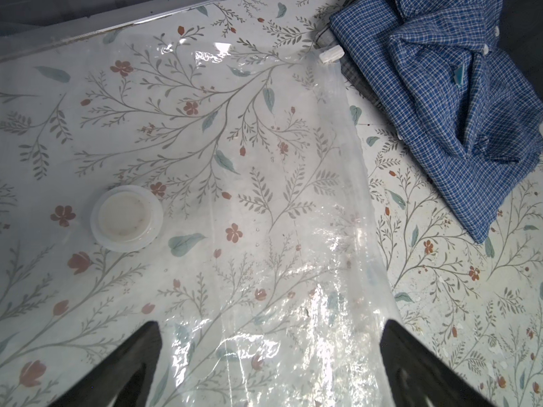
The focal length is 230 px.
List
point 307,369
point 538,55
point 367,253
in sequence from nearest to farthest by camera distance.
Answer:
point 307,369, point 367,253, point 538,55

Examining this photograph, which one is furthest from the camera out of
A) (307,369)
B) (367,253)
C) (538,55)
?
(538,55)

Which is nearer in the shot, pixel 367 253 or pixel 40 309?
pixel 40 309

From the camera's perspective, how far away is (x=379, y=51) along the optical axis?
0.280 metres

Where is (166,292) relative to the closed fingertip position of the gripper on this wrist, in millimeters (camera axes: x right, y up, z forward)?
(-90, -22, 102)

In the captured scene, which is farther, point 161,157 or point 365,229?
point 365,229

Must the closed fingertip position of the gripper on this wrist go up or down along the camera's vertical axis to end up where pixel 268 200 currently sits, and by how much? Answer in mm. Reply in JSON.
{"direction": "up", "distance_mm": 53}

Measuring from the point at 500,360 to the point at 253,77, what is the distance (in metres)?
0.435

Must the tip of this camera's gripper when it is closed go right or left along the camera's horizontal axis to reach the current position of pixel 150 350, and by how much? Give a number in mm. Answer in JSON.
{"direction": "left", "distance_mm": 46}

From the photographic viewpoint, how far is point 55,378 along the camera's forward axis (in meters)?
0.165

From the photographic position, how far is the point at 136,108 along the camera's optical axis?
22.5cm

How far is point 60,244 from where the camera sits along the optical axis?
0.183 m

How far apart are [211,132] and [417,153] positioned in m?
0.252

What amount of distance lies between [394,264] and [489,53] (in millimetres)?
284

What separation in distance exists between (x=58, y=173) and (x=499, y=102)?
53.3cm

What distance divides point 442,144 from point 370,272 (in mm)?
173

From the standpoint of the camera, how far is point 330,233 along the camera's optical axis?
25.3 cm

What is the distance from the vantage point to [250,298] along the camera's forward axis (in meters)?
0.215

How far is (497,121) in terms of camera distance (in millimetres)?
321

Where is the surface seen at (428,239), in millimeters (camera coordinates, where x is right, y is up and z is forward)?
(198, -42, 290)

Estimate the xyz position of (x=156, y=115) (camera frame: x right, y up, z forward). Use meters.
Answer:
(-0.116, 0.083, 0.229)

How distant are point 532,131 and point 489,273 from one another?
19.5cm

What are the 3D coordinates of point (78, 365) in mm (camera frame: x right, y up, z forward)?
(-145, -114, 170)

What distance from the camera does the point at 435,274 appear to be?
281mm

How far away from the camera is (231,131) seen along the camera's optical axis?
0.814 ft

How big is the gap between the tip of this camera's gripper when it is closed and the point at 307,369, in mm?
156

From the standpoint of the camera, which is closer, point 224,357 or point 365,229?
point 224,357
